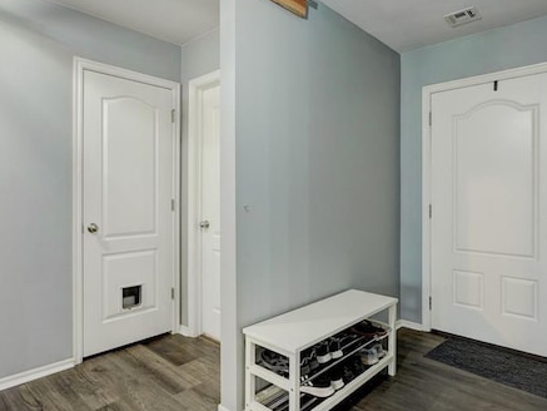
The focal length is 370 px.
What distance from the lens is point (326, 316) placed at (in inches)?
84.5

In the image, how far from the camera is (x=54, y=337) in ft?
8.14

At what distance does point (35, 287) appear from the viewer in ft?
7.81

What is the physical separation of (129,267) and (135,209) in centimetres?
46

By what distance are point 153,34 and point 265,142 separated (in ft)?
5.27

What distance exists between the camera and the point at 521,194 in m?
2.81

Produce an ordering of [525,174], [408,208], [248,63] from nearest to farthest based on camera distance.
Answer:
[248,63], [525,174], [408,208]

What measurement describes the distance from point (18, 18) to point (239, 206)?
1887mm

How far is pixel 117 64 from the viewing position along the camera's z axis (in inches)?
107

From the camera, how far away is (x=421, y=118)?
328 centimetres

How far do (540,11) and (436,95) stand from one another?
0.87m

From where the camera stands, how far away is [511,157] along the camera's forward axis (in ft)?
9.32

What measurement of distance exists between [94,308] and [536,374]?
3.09 metres

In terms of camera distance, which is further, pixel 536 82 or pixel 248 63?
pixel 536 82

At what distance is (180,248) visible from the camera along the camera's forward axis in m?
3.21

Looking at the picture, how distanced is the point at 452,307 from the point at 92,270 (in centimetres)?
290

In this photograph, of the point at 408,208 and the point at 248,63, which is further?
the point at 408,208

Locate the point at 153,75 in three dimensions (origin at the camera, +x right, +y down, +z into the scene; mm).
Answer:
(-995, -1072, 2958)

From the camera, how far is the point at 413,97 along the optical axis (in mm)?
3324

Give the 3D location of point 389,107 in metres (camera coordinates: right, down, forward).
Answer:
(1.02, -0.87, 3.23)

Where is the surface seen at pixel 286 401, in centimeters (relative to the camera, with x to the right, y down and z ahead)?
(6, 103, 200)

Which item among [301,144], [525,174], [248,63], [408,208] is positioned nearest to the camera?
[248,63]

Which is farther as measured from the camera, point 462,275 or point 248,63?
point 462,275
